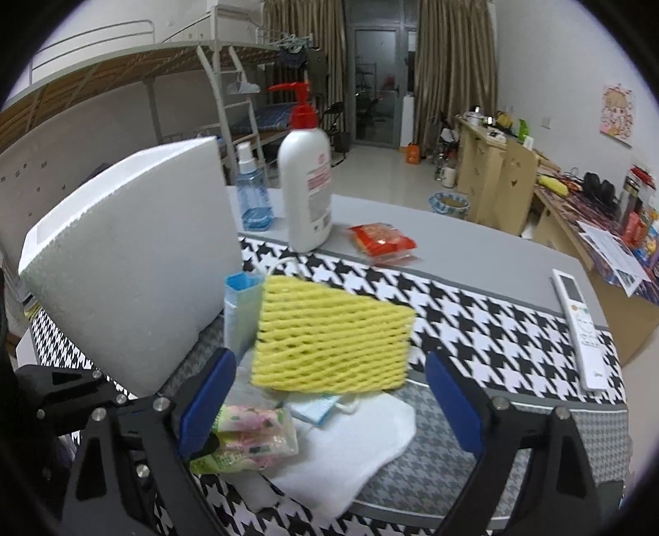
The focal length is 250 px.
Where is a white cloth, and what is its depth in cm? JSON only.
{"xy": [358, 441], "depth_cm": 14.9}
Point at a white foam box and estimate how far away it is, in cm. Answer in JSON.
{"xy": [124, 255], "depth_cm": 12.3}
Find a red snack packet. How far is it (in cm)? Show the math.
Pixel: (381, 241)
Edges: (355, 245), (412, 238)
Size in the image = sqrt((412 - 355)^2 + (245 - 238)^2) = 57 px
Physical size: about 6.9 cm
Distance = focal length * physical size / size in the image = 250 * 6.9 / 57 = 30.3 cm
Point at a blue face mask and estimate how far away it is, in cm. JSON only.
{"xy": [241, 313], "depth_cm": 15.6}
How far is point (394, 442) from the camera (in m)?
0.15
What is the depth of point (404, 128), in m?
3.02
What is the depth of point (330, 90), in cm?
286.3
